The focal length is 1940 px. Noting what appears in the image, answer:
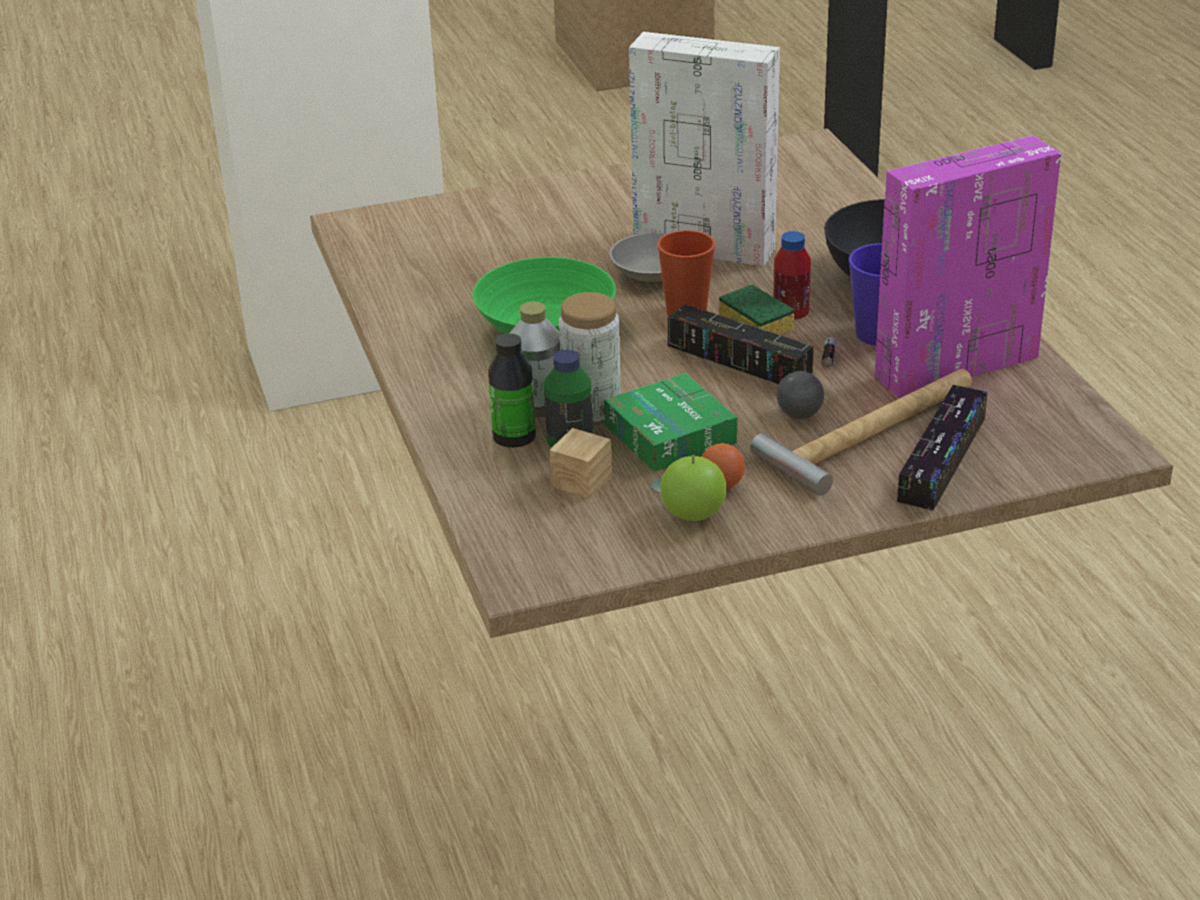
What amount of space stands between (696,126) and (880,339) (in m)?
0.413

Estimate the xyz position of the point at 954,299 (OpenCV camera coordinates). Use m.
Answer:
(0.421, -0.179, 2.306)

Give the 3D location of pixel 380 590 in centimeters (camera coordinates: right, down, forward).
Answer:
(-39.3, 25.2, 348.0)

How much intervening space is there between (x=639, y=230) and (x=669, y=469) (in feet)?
2.059

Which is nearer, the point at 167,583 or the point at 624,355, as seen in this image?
the point at 624,355

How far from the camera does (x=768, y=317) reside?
8.062 ft

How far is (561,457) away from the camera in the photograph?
2.184m

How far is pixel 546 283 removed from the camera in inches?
100.91

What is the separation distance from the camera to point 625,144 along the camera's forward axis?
16.421 feet

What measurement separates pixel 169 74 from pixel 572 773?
310.1 centimetres

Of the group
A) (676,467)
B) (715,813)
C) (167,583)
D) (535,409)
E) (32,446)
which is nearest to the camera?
(676,467)

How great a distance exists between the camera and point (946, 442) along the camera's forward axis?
7.206 ft

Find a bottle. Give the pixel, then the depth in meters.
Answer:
(511,394), 2.243 meters

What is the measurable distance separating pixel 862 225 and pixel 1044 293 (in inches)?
13.76

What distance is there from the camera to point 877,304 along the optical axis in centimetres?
241.1

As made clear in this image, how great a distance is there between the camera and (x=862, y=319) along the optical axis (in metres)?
2.439

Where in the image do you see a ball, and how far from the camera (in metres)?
(727, 462), 2.168 metres

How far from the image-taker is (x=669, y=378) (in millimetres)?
2331

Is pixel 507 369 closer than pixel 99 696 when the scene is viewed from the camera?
Yes
